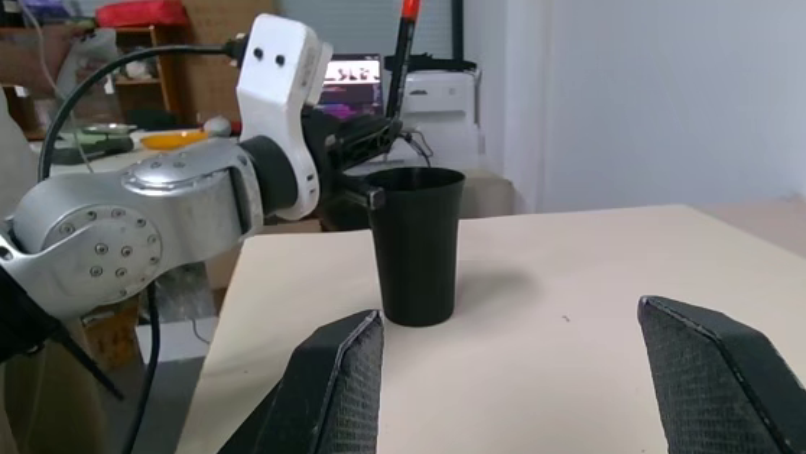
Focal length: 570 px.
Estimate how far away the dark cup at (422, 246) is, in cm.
45.3
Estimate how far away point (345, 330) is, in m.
0.09
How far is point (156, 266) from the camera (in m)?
0.30
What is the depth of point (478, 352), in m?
0.42
